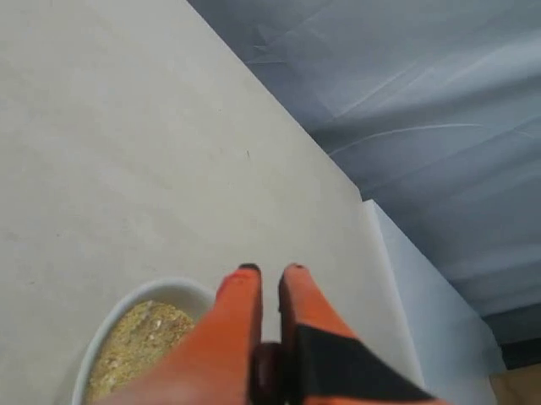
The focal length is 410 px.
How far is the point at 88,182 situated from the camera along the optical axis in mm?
258

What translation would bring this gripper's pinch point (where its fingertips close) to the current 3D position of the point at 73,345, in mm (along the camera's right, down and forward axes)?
(-98, 48, 88)

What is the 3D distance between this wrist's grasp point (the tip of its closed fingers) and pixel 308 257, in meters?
0.388

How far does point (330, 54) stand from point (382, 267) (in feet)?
1.287

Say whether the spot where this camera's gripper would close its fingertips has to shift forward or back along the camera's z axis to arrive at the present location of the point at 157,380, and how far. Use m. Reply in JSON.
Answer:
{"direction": "back", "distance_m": 0.055}

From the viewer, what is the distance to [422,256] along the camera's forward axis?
1.089 metres

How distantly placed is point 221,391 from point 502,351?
77.07 inches

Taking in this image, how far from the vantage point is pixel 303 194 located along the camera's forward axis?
0.575 metres

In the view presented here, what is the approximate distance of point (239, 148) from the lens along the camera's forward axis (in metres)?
0.465

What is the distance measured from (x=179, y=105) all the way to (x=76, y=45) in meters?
0.106

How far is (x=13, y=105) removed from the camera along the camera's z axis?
236 millimetres

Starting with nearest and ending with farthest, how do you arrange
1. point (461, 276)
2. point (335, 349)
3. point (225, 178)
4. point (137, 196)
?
1. point (335, 349)
2. point (137, 196)
3. point (225, 178)
4. point (461, 276)

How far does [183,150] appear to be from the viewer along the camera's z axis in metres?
0.364

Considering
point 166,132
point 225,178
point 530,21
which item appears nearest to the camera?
point 166,132

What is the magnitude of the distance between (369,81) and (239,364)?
75.5cm

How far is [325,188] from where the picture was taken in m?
0.678

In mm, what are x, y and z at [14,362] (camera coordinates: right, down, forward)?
(-111, 78, 182)

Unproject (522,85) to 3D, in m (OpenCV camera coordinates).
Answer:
(0.479, -0.186, 0.795)

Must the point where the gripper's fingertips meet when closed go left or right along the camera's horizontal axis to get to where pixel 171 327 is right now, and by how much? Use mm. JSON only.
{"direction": "left", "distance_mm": 49}

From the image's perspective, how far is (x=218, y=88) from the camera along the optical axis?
1.584 feet

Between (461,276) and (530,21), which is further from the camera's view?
(461,276)

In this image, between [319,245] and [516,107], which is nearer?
[319,245]

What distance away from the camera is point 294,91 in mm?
774

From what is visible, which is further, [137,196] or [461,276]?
[461,276]

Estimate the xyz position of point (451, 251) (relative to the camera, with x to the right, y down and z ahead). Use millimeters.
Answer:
(527, 197, 1209)

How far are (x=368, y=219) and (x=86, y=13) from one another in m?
0.634

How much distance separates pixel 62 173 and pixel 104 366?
0.125 meters
